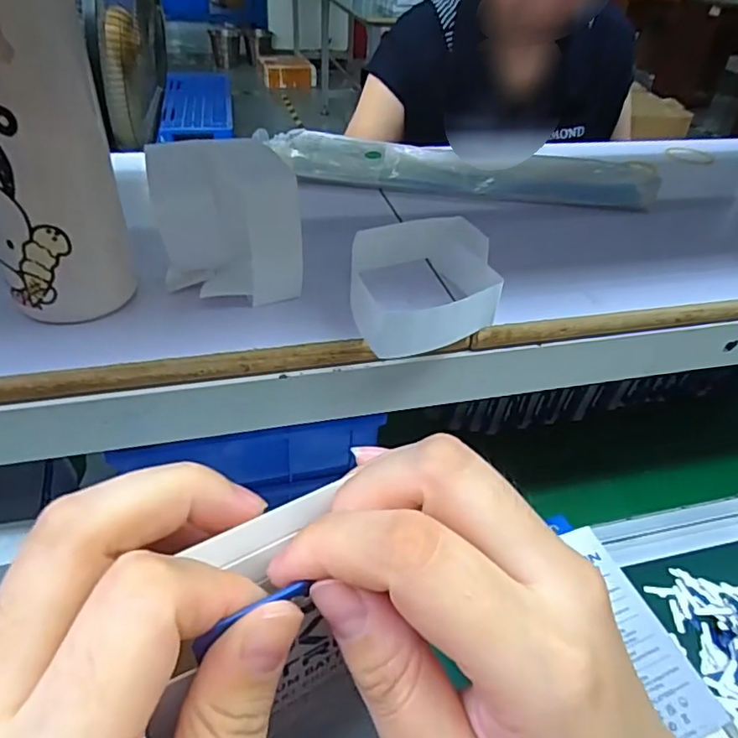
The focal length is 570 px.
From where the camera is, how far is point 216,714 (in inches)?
4.84

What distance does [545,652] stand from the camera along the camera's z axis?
0.12m

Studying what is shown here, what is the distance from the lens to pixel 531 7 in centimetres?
82.8

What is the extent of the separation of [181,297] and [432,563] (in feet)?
0.87

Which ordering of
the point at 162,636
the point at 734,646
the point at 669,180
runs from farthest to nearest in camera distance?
the point at 669,180 > the point at 734,646 > the point at 162,636

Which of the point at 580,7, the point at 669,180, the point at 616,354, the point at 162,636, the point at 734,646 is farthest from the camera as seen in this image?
the point at 580,7

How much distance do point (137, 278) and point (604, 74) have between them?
0.85 m

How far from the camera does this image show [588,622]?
0.13 meters

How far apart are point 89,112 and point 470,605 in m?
0.27

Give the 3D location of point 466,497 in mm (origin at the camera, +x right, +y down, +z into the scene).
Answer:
(23, 30, 133)

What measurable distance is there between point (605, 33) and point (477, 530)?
95.3 centimetres

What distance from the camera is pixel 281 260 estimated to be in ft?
1.03

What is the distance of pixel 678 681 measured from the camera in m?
0.35

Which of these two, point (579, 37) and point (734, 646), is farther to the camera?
point (579, 37)

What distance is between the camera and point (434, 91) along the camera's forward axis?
0.92 meters

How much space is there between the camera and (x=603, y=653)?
0.13m

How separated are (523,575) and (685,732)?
0.962 feet

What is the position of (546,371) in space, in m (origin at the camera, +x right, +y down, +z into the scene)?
(0.116, 0.002, 0.376)

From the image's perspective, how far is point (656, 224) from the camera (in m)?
0.65

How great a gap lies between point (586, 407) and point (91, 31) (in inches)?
32.86

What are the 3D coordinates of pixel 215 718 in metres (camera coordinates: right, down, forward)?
(-0.033, 0.075, 0.123)

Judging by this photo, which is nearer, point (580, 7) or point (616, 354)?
point (616, 354)
